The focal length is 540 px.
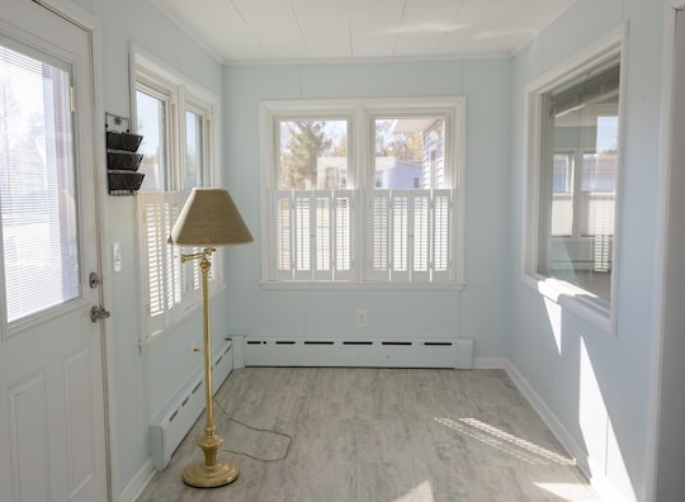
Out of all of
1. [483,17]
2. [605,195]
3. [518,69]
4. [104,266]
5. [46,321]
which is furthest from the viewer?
[518,69]

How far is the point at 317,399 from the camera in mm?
3790

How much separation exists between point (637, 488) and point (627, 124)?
155 centimetres

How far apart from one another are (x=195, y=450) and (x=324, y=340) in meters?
1.62

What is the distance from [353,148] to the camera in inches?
173

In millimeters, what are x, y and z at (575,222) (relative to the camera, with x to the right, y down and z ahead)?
(1374, -168, 3174)

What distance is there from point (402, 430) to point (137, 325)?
1.69m

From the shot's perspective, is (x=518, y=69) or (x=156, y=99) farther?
(x=518, y=69)

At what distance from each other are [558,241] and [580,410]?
109cm

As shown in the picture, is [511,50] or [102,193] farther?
[511,50]

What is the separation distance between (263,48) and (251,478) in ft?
9.50

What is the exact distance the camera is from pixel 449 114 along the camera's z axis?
4.34 meters

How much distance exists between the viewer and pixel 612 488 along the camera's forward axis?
2485 mm

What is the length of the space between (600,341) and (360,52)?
8.73 ft

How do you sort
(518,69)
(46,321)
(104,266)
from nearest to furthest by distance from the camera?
(46,321) < (104,266) < (518,69)

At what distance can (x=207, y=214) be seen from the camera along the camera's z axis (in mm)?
2512

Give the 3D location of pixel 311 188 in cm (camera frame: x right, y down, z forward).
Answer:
(-25, -52, 444)

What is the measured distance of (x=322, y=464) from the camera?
114 inches

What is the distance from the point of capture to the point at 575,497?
8.43 ft

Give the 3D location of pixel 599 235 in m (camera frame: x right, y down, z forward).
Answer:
(1.36, -0.08, 2.84)

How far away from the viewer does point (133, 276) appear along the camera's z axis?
2.64 metres

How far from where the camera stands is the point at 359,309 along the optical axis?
4.45 meters

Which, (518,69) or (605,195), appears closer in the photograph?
(605,195)
